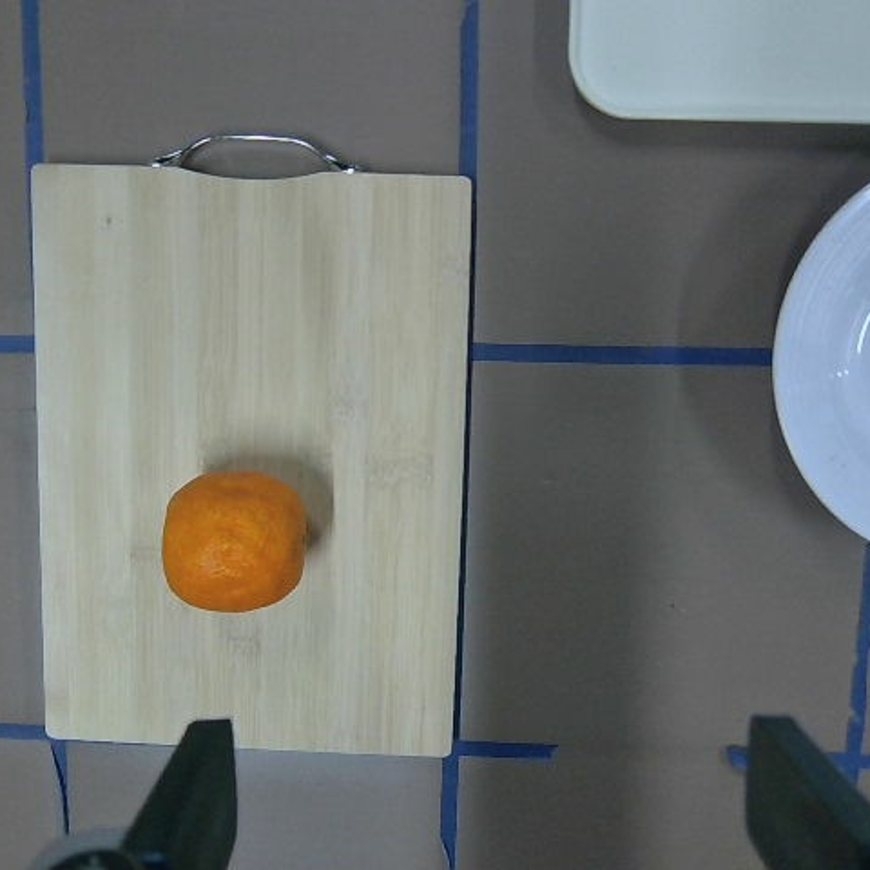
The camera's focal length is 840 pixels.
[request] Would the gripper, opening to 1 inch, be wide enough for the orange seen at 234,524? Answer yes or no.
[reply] No.
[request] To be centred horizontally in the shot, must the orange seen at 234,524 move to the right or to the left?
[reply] right
